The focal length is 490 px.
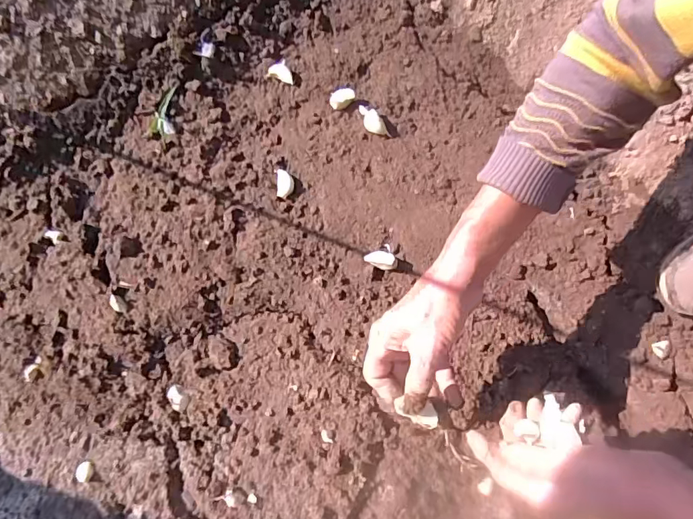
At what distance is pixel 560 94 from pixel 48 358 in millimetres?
587

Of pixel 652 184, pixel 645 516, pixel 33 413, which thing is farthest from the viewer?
pixel 33 413

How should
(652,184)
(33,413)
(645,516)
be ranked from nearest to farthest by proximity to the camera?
(645,516), (652,184), (33,413)

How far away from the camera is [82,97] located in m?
0.599

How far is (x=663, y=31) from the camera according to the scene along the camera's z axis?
276 millimetres

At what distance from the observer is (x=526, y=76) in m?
0.554

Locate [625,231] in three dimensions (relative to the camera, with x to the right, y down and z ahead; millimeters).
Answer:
(310, -31, 525)

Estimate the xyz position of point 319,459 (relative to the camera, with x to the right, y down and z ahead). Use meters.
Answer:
(-0.027, 0.210, 0.516)

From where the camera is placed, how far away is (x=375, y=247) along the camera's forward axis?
57.1cm

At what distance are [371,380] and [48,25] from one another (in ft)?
1.752

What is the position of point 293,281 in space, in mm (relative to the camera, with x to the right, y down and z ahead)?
(-59, 25, 563)

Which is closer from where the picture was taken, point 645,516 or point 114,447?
point 645,516

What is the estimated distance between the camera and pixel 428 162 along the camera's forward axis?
58.9 cm

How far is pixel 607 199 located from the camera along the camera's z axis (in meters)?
0.531

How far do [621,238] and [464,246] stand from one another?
27.1cm

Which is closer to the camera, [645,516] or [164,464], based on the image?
[645,516]

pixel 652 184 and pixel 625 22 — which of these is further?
pixel 652 184

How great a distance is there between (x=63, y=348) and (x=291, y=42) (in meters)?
0.455

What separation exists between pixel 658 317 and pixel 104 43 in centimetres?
69.8

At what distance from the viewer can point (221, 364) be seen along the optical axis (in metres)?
0.549

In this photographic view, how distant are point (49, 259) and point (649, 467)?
61.9cm

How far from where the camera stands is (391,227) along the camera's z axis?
57.4 cm

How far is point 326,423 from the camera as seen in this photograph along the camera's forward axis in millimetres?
521
